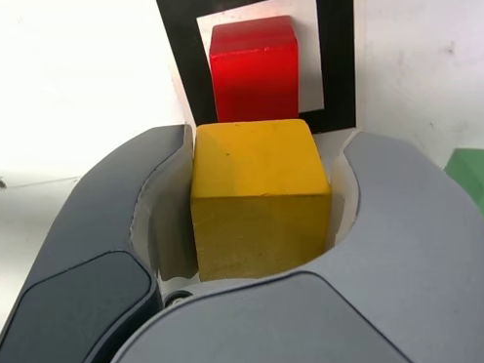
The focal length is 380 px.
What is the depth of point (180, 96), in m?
0.23
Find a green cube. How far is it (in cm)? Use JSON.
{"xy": [481, 179], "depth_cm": 21.6}
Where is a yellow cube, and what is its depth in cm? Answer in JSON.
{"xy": [257, 194], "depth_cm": 10.5}
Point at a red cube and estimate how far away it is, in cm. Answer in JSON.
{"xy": [255, 68], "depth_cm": 17.5}
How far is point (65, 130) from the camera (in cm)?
25.6
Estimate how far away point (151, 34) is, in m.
0.21
